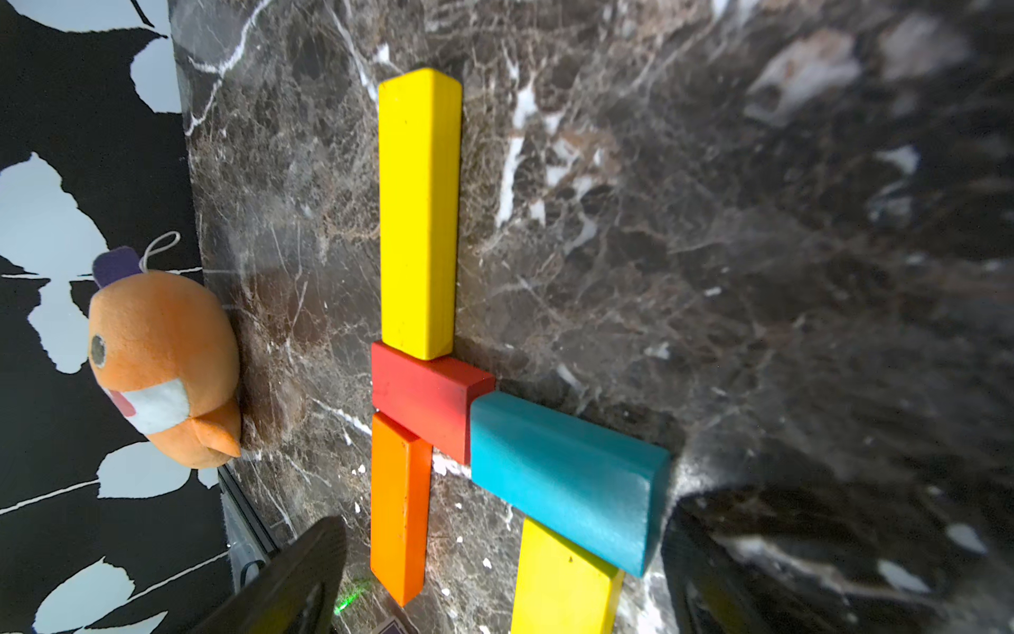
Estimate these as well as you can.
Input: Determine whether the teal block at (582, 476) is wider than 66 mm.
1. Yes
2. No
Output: 2
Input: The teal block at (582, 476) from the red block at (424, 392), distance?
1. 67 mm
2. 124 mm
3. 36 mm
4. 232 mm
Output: 1
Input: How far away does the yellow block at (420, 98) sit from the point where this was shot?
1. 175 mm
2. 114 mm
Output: 2
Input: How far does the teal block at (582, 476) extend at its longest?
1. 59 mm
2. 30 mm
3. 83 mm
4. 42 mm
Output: 1
